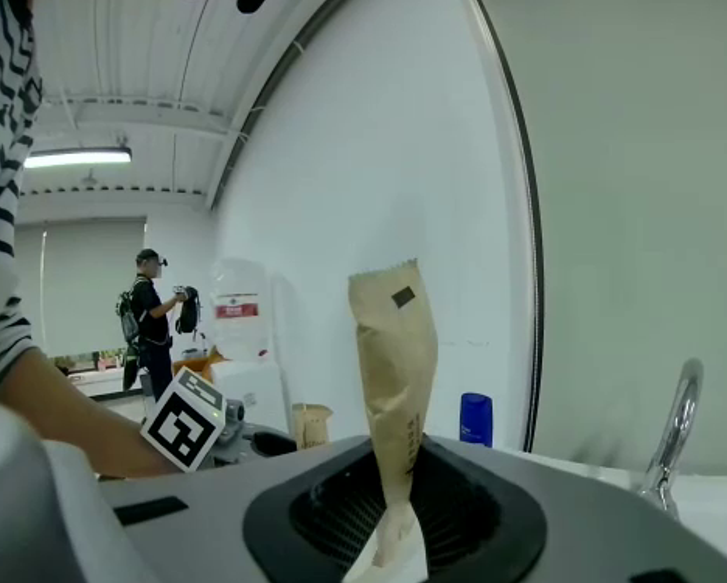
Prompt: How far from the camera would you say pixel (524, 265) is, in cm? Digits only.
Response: 40.3

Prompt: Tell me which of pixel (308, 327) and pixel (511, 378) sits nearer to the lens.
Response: pixel (511, 378)

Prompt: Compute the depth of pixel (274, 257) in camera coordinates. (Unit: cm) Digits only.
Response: 116.4

